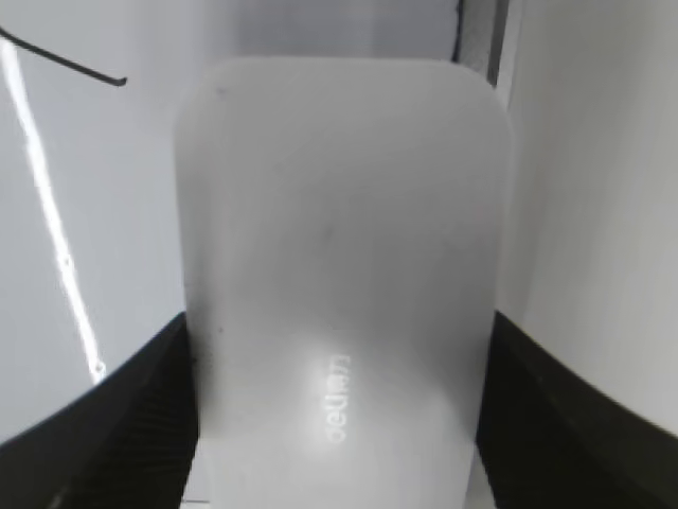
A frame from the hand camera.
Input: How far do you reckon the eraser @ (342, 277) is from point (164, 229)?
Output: Approximately 0.115 m.
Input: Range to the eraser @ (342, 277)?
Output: Approximately 0.105 m.
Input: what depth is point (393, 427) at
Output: Approximately 0.117 m.
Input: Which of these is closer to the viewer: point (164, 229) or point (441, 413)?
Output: Point (441, 413).
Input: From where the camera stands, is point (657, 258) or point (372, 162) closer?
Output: Point (372, 162).
